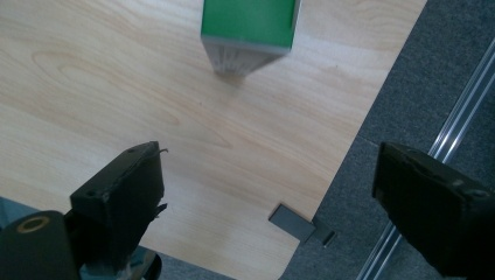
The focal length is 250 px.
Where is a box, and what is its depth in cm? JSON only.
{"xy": [249, 26], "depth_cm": 7.4}
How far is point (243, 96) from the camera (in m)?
0.217
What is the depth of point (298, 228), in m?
0.242
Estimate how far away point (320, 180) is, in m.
0.237
